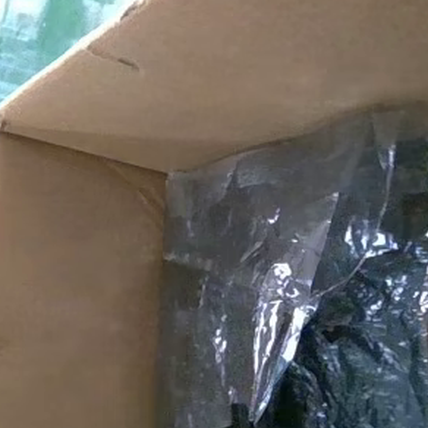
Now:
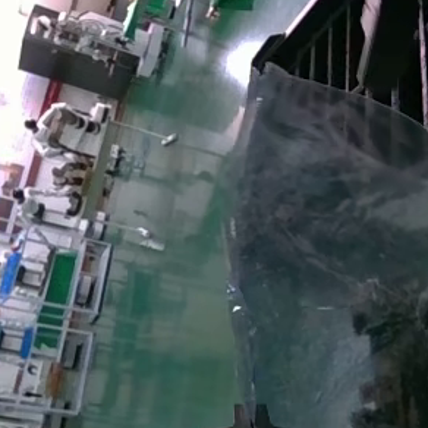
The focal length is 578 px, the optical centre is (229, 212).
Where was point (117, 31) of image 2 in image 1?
out of view
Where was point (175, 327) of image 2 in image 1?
hidden
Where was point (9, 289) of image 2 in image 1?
out of view
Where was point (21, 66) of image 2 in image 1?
out of view
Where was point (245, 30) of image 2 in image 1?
out of view
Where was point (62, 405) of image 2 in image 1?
out of view
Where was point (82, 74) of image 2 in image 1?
out of view
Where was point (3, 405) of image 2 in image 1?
out of view
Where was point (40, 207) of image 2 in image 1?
out of view
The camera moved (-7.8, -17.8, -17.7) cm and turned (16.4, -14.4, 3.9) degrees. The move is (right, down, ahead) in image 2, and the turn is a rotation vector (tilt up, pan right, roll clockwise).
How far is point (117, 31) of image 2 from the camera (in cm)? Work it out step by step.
In image 1: out of view, so can't triangulate
Depth by eye: about 678.0 cm
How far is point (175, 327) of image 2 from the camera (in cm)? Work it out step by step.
In image 1: hidden, so can't triangulate
Depth by eye: about 409.1 cm
